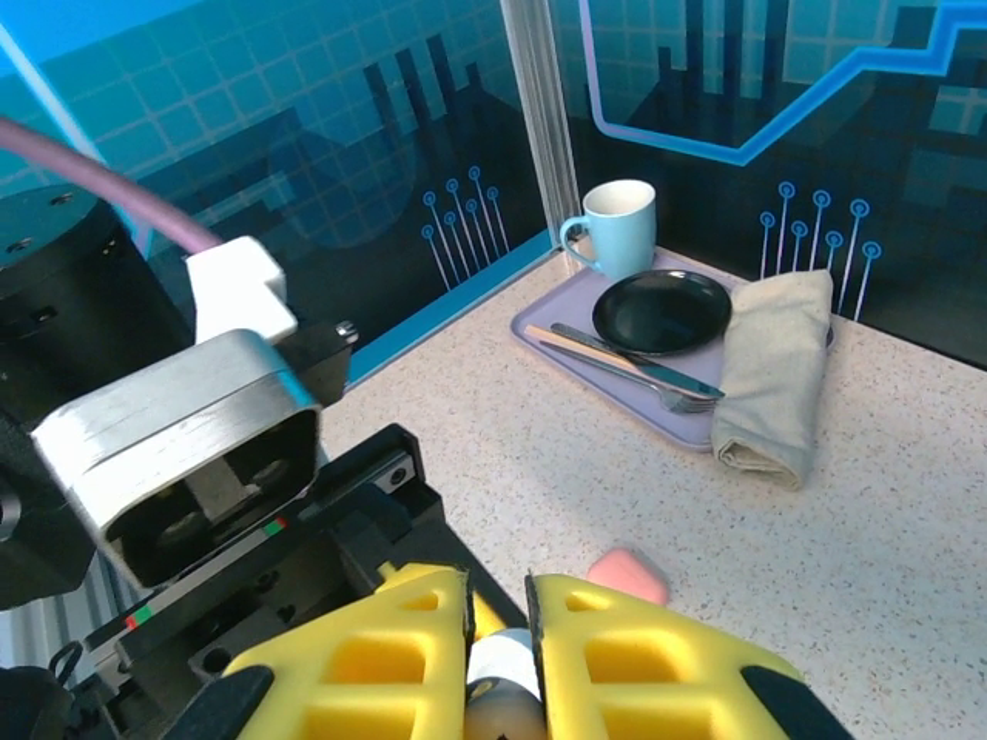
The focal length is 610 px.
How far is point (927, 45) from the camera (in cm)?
44.9
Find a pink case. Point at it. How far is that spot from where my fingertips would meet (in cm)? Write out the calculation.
Where the fingertips would meet: pixel (504, 600), depth: about 9.3 cm
Pink case: pixel (619, 571), depth: about 46.6 cm
Forward = object depth - fingertip depth = 46.6 - 9.3 = 37.3 cm
Right of the fingertips: about 9.4 cm
Down from the fingertips: about 11.6 cm
Straight-line distance = sqrt(forward^2 + right^2 + down^2) = sqrt(37.3^2 + 9.4^2 + 11.6^2) = 40.2 cm
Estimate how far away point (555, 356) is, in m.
0.687
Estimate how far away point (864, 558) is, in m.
0.449
